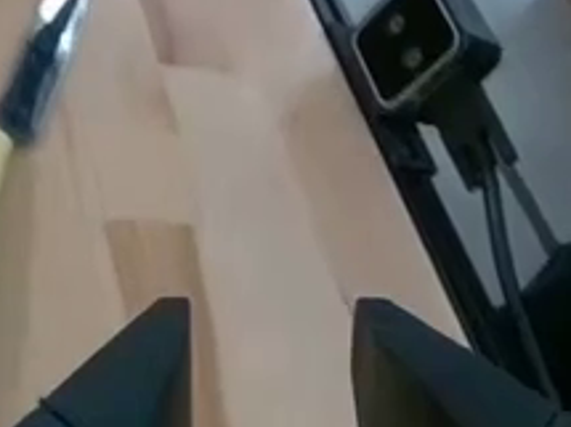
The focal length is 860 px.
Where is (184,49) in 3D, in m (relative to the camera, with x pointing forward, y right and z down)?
(0.319, -0.038, -0.062)

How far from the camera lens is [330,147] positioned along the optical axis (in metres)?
0.333

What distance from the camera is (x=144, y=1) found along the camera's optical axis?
323 millimetres

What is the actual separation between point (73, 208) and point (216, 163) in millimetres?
61

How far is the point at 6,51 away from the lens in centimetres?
26.7

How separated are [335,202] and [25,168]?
4.63 inches

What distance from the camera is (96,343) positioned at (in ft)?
0.733

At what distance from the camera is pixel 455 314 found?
1.045ft

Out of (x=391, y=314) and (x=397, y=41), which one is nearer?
(x=391, y=314)

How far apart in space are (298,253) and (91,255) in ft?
0.250

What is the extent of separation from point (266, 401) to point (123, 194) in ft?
0.245

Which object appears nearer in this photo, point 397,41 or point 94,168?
point 94,168

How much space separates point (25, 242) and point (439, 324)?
0.149m

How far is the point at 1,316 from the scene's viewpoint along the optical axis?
8.35 inches

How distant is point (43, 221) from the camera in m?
0.236

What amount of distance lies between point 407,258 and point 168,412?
0.244 m

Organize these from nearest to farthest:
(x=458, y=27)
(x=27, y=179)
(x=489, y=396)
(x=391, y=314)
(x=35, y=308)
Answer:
(x=489, y=396) < (x=391, y=314) < (x=35, y=308) < (x=27, y=179) < (x=458, y=27)

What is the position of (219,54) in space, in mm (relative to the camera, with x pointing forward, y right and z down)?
(329, -26, -61)

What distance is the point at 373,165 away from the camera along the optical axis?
0.342 meters

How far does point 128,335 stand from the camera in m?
0.094

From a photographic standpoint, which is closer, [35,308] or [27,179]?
[35,308]

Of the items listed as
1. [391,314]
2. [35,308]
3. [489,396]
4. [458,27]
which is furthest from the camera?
[458,27]

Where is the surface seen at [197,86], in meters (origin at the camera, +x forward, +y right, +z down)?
(0.310, -0.032, -0.046)
